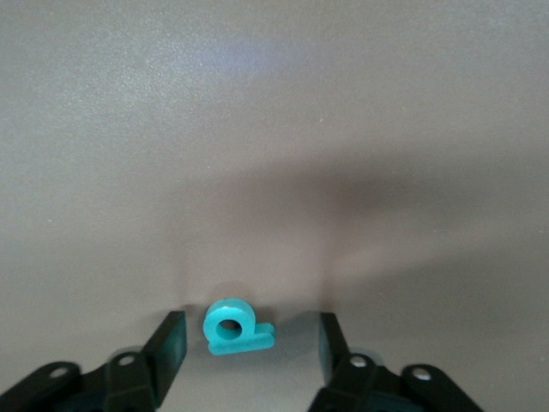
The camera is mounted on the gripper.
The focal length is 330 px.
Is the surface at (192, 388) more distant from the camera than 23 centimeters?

nope

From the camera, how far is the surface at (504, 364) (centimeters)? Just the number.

16.2

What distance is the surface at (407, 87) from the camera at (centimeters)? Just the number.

13.6

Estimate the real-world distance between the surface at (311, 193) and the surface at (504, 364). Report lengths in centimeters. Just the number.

12.9

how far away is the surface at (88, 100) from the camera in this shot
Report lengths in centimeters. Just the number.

14.0

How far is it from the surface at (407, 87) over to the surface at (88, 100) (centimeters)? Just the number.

13.4

